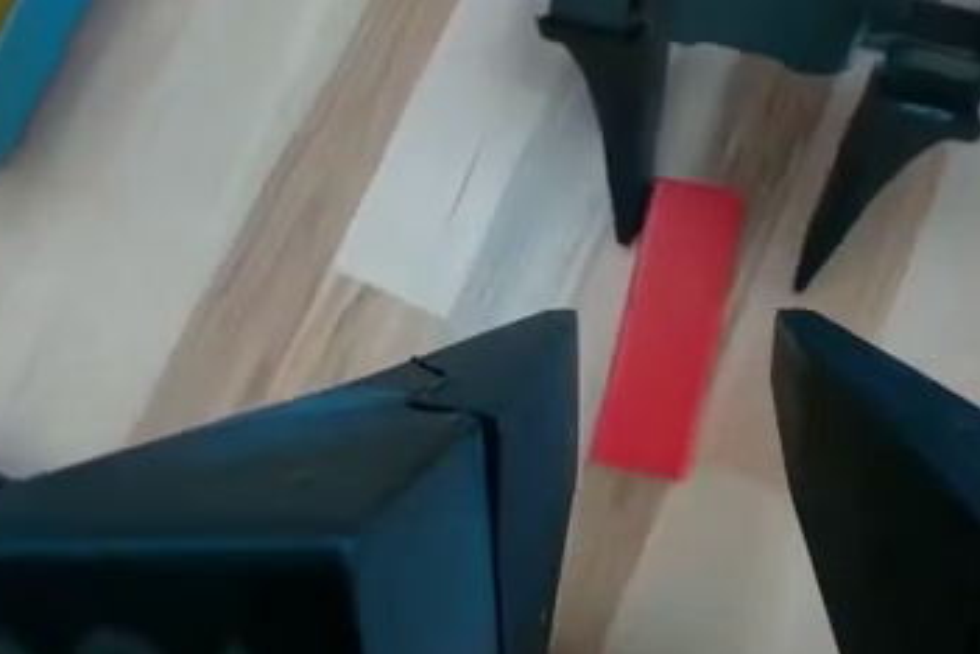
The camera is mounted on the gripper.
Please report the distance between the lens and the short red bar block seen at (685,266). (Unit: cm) 29.5
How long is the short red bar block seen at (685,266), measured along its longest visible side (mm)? 93
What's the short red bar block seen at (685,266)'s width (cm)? 3.1
